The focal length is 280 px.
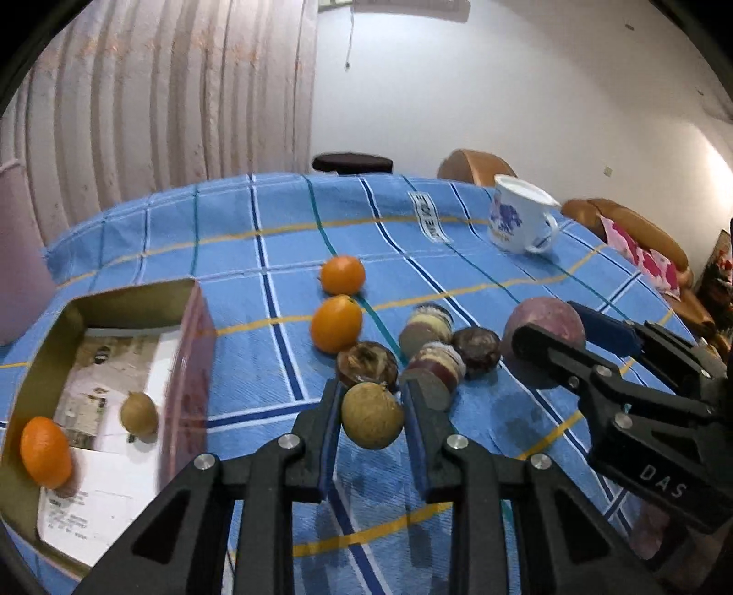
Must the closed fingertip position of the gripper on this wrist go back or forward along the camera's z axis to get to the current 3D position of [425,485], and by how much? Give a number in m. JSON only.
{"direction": "back", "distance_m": 0.064}

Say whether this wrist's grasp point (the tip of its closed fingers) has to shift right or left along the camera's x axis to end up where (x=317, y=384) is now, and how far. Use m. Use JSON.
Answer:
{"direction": "left", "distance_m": 0.032}

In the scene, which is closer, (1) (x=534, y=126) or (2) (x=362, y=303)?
(2) (x=362, y=303)

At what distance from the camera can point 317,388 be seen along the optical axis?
0.547 ft

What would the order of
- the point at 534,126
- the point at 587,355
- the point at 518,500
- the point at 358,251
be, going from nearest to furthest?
the point at 518,500
the point at 587,355
the point at 358,251
the point at 534,126

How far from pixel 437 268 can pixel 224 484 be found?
0.282m

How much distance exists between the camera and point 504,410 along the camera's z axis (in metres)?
0.164

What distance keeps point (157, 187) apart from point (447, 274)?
129.1 cm

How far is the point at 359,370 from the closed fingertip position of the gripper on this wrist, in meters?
0.029

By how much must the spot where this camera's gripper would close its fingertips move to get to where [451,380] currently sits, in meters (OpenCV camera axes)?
(0.047, 0.002, 0.020)

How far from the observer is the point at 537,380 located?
4.77 inches

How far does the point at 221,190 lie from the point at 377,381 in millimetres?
320

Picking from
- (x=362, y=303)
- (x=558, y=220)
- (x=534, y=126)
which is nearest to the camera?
(x=362, y=303)

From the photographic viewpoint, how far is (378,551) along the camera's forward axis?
95 mm

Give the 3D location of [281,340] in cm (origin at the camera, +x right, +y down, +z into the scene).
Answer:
(-6.2, 1.8, 19.5)

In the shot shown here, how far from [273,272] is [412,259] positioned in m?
0.151

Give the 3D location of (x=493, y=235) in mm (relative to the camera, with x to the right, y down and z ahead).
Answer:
(188, -122, 385)

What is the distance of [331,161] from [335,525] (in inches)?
82.99

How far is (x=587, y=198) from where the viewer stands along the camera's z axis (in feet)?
6.657

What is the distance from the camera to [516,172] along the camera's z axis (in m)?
2.100

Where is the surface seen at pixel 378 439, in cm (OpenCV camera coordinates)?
(0.4, 4.8, 10.2)

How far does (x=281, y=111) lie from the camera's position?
1.581 meters

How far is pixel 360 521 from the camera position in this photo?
107mm

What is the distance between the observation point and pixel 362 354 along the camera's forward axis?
0.541 ft

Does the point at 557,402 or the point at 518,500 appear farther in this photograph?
the point at 557,402

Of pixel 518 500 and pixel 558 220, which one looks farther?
pixel 558 220

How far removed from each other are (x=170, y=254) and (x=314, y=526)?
317 millimetres
